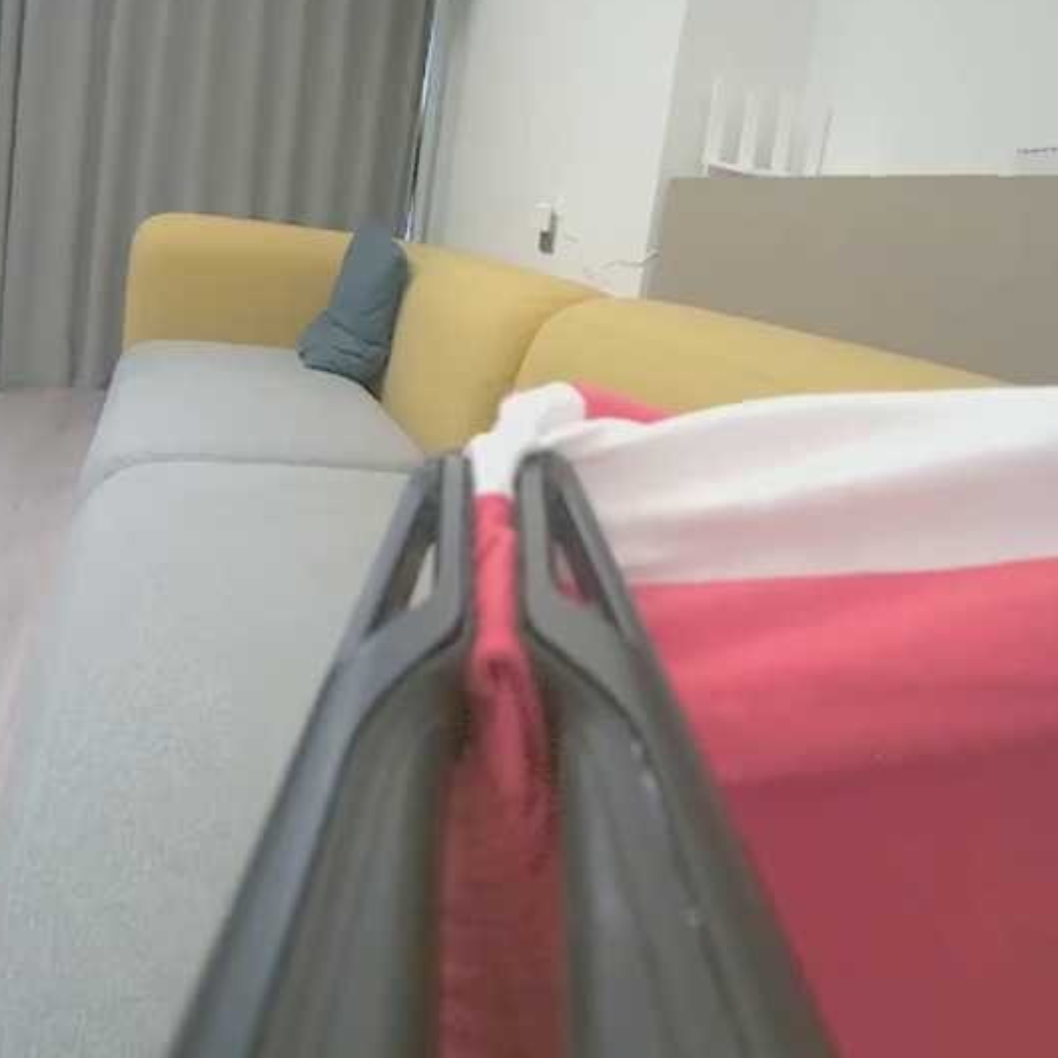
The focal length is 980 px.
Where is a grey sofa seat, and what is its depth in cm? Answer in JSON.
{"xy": [198, 422], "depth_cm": 167.5}
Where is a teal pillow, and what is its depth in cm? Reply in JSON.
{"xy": [350, 332], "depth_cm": 232.1}
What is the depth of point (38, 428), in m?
2.815
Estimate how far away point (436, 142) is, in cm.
338.3
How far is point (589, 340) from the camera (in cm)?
134.7
